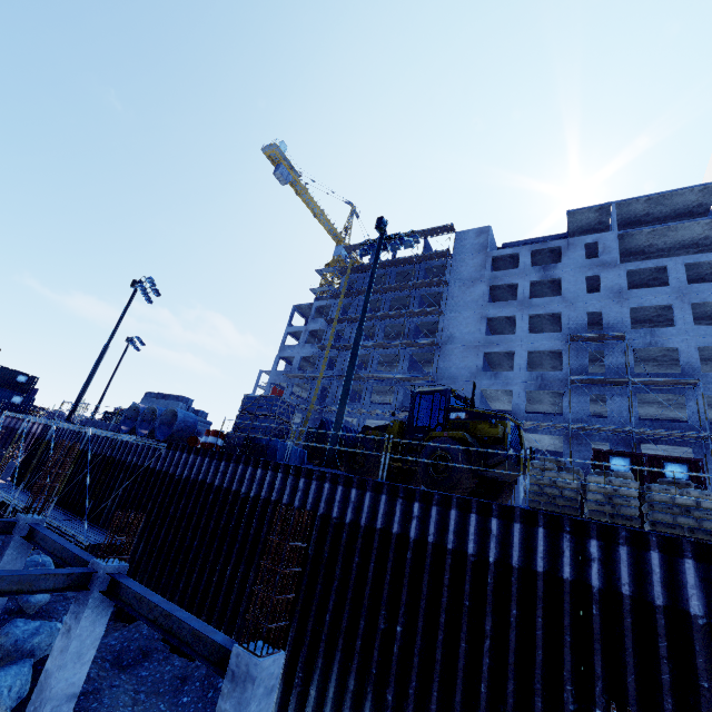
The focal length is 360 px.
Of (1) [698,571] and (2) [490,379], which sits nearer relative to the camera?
(1) [698,571]

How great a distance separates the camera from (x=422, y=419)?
36.2 meters

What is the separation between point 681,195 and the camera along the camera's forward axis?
111ft

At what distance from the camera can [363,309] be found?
14.8m

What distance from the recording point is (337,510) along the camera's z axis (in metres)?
10.7

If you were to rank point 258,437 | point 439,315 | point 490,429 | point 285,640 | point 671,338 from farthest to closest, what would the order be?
1. point 439,315
2. point 671,338
3. point 258,437
4. point 490,429
5. point 285,640

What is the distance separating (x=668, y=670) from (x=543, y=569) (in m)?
2.26

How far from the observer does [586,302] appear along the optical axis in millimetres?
33219

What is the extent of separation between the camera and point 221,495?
13.2 m

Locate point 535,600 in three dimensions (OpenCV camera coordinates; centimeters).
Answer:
(385, 524, 763)

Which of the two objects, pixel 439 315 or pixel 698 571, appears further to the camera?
pixel 439 315

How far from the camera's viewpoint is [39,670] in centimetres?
981

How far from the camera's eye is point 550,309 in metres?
34.6

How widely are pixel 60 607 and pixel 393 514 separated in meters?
13.7

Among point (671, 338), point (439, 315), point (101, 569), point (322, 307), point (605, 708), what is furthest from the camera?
point (322, 307)

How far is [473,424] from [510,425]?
1.24m

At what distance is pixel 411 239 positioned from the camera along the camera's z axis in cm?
1584

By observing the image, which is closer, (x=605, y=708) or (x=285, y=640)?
(x=605, y=708)

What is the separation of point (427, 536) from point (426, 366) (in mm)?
35724

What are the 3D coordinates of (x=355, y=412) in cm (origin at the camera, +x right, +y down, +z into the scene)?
(-6, 629, 3984)

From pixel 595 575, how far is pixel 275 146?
64366 mm

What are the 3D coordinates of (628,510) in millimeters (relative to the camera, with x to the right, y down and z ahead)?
(6274, 3554, 8211)

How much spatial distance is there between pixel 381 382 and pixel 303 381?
11.4 m
